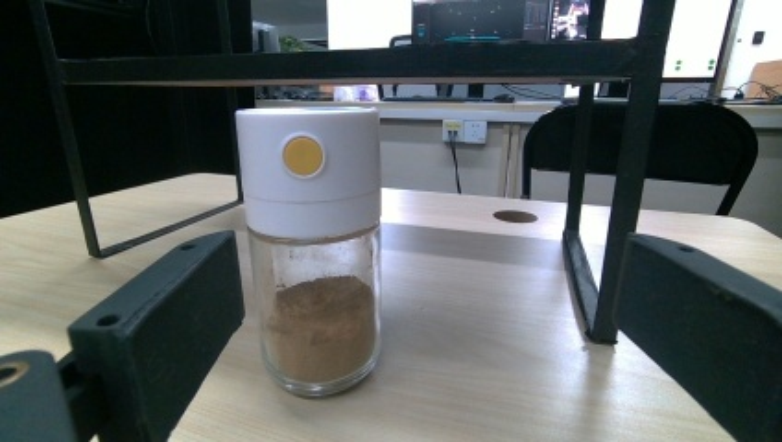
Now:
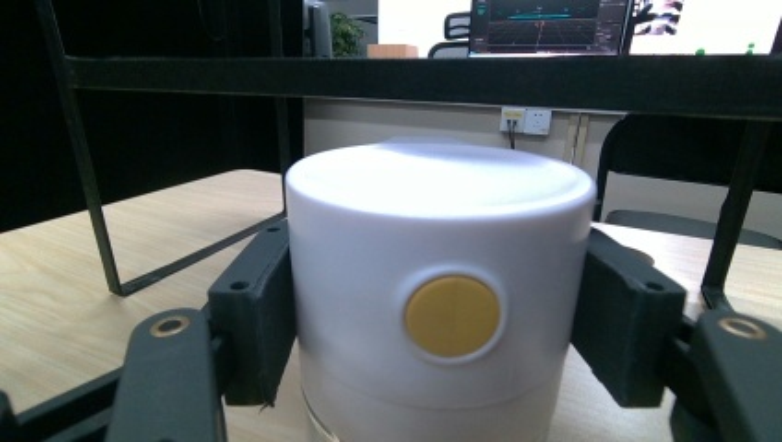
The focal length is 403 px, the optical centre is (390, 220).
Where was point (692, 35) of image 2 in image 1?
hidden
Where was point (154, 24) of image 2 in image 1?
[103, 45]
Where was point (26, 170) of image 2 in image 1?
out of view
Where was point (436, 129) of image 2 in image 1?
[384, 142]
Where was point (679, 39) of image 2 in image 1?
hidden
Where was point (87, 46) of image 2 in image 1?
[34, 65]
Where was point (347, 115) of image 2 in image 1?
hidden
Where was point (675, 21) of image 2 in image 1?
hidden
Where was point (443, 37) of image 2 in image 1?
hidden
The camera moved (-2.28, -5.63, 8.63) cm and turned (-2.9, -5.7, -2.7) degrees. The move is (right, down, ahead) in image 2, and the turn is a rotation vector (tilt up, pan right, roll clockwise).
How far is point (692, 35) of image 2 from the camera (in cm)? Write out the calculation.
Match in image 1: hidden, so can't triangulate
Depth ≈ 139.5 cm
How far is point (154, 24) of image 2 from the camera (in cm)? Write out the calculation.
Match in image 1: (103, 45)
Lens distortion: small
With the camera's turn undone = (103, 45) rotated by (2.9, 5.7, 2.7) degrees = (162, 20)
Shift in x = 162 - 154 = 8 px, too small to triangulate
Depth ≈ 129.8 cm
